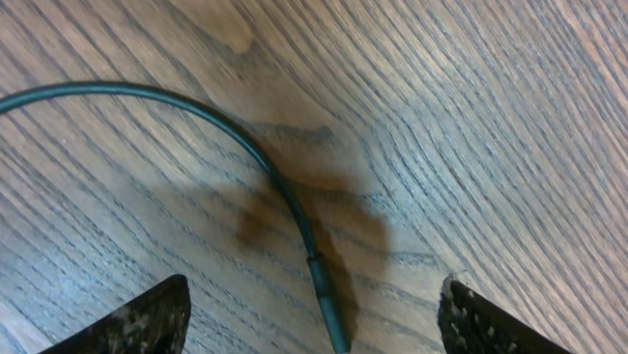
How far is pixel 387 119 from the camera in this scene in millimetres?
120

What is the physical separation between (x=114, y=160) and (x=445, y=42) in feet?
0.398

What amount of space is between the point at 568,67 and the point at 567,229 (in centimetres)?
6.2

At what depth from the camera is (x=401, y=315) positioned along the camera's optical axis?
0.129 metres

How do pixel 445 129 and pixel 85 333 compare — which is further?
pixel 445 129

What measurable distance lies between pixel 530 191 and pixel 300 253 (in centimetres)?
9.1

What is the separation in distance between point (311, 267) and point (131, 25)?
0.101 metres

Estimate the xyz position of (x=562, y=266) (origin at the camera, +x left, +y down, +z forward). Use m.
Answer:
(-0.100, 0.036, 0.133)

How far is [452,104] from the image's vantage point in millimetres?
121

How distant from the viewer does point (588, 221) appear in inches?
5.18

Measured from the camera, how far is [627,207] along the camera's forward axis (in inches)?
5.20

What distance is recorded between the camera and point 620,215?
5.20 inches

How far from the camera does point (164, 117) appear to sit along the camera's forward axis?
113 mm

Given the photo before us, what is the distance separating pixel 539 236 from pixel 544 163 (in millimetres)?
29

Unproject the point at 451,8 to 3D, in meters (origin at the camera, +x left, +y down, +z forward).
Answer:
(-0.048, -0.059, 0.117)

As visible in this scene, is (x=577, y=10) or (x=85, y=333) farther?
(x=577, y=10)

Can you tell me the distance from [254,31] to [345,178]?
58 millimetres

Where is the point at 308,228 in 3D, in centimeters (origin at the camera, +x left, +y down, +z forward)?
(0.2, 1.8, 12.0)

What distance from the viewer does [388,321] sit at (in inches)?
5.09

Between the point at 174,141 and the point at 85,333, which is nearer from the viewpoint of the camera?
the point at 85,333

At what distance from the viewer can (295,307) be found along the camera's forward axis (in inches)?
4.93
